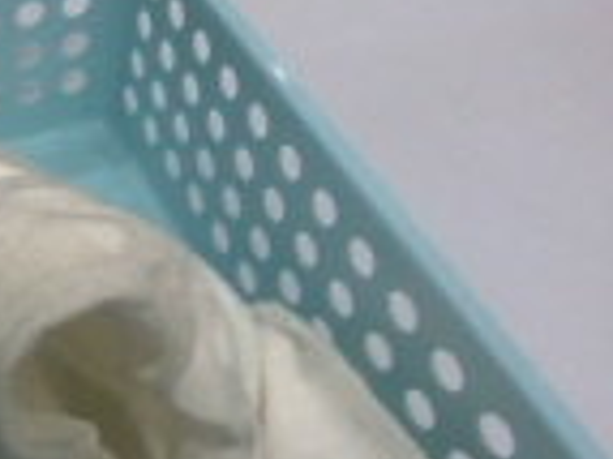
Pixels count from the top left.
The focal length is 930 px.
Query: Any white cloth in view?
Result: Yes.
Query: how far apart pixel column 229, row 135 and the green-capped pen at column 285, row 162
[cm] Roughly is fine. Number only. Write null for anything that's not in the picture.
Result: null
